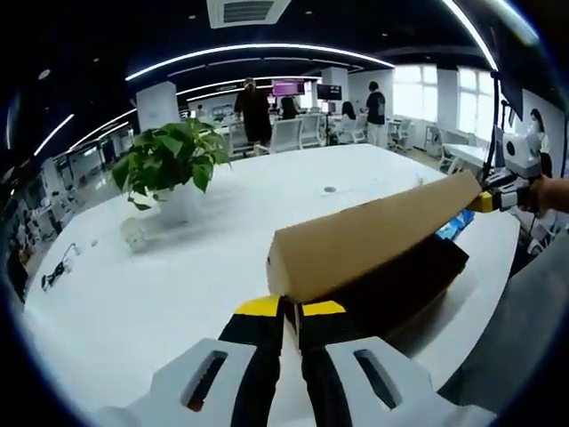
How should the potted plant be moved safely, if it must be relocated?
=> It should be held by its pot and kept upright so that the leaves and stems are not damaged.
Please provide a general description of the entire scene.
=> The scene shows an open office with people, chairs and screens in the background beneath bright strip lights. In the foreground, gripper jaws are positioned at an open cardboard box on a table, and another gripper is at the far end of the box. A leafy plant also stands on the table.
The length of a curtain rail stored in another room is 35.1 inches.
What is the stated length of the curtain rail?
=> 35.1 inches
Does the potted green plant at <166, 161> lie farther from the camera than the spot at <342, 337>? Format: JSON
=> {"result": true}
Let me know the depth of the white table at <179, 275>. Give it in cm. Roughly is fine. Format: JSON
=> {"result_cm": 33}
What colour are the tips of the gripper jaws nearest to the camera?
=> The tips of the nearest gripper jaws are yellow.
